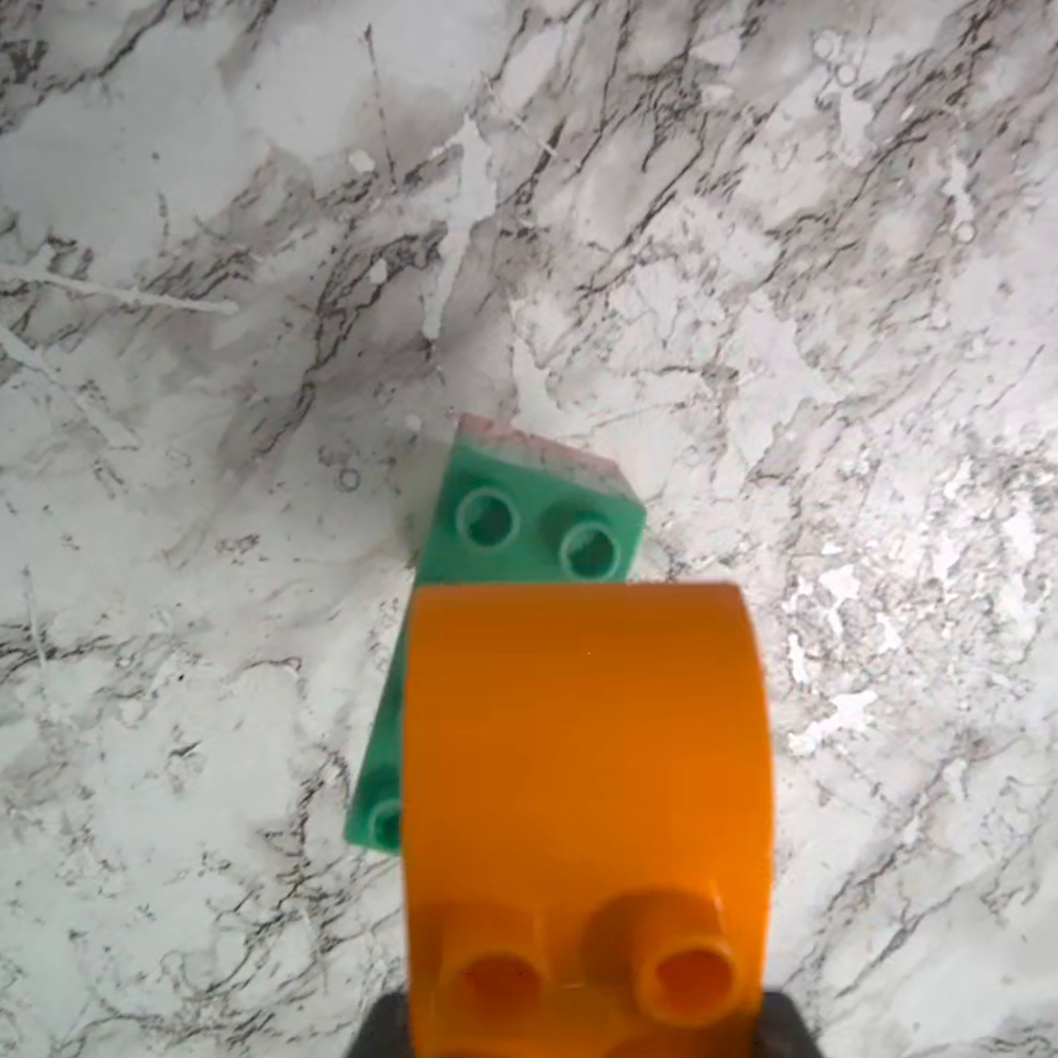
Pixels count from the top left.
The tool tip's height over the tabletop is 0.149 m.
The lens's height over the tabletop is 0.230 m.
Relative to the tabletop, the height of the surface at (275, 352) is 0.000 m.
